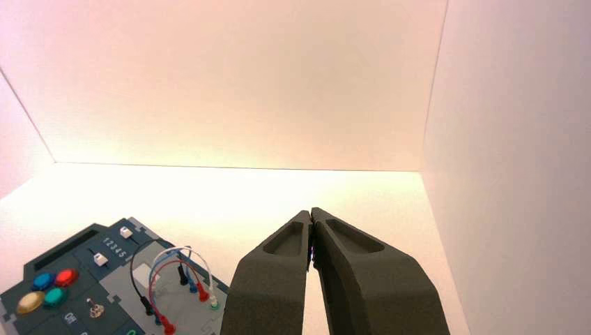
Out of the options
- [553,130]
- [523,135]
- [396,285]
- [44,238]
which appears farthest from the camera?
[44,238]

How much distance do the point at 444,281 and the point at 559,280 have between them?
233mm

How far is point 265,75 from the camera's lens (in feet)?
2.25

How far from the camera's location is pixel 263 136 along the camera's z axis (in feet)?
2.54

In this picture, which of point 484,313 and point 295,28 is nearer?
point 484,313

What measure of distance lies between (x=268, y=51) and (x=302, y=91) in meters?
0.12

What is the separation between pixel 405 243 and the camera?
57.4cm

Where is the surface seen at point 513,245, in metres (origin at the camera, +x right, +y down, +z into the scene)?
(0.267, 0.097, 0.358)

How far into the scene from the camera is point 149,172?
87.0 cm

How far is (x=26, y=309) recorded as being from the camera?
0.42 metres

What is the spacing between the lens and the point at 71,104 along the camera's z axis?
809 mm

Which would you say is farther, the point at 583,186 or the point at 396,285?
the point at 583,186

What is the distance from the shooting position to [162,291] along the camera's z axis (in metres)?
0.43

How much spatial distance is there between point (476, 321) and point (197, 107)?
0.72 metres

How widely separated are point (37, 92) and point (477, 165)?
1066mm

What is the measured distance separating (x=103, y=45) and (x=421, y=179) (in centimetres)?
83.5

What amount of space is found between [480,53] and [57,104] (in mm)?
1012

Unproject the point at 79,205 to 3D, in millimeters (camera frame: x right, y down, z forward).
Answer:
(-555, 103, 762)

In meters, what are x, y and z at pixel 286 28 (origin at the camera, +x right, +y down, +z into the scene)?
(-0.015, -0.289, 0.622)

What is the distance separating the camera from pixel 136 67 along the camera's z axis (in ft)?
2.37

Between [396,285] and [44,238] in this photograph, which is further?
[44,238]

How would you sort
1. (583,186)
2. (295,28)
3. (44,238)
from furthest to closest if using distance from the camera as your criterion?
(44,238) > (295,28) > (583,186)

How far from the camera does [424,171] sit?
706mm
